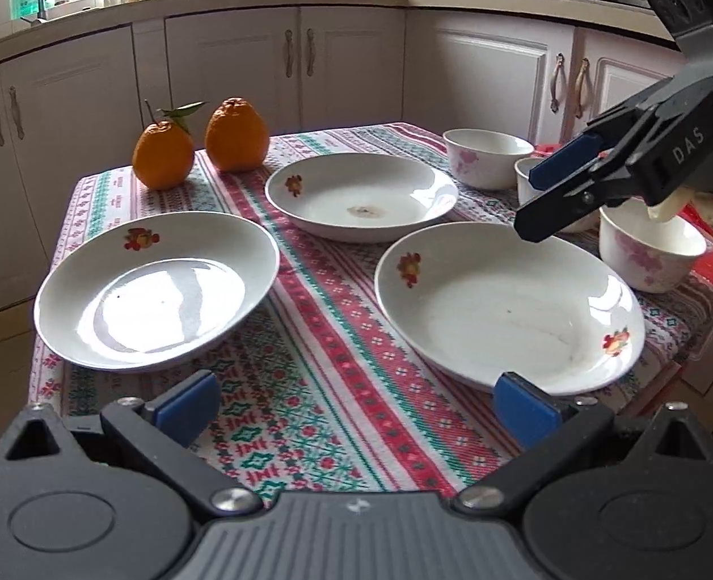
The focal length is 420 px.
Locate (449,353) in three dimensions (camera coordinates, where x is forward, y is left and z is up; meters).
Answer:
(0.251, -0.056, -0.039)

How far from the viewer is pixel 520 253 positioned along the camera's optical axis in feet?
1.047

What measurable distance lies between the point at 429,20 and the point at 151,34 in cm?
80.7

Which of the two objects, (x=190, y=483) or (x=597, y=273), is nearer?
(x=190, y=483)

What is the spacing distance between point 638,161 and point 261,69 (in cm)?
115.2

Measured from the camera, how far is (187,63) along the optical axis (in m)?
0.936

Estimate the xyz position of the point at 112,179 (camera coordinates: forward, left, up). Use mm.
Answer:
(500, 337, 150)

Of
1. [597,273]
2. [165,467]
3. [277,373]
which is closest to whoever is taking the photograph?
[165,467]

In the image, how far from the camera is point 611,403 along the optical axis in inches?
8.54

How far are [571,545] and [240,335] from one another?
246 millimetres

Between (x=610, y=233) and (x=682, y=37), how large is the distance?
0.581 ft

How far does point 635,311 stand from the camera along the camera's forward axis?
23.6cm

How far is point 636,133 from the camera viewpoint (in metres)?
0.146

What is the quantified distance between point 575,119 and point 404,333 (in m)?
0.871

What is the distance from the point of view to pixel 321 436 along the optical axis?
0.208 meters

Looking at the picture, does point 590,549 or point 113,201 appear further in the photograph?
point 113,201

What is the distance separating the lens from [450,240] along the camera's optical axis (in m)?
0.322

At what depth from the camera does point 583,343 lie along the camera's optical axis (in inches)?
9.91

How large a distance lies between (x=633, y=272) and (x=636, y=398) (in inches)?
4.34

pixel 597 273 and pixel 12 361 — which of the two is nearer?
pixel 597 273

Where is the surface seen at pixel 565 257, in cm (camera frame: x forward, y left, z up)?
(30.4, -16.4, 2.5)

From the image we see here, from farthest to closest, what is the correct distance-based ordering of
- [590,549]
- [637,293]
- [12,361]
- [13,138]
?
[12,361] > [13,138] > [637,293] > [590,549]

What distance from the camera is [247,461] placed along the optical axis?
193 mm
